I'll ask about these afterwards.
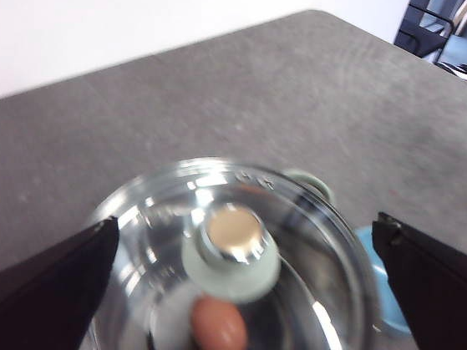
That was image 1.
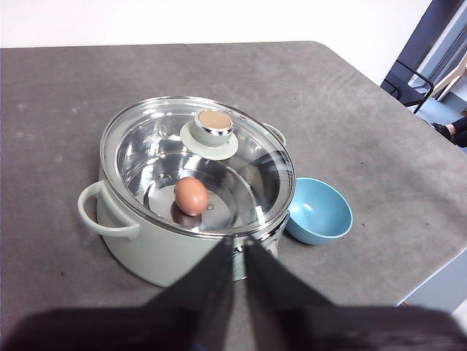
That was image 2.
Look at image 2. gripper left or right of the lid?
right
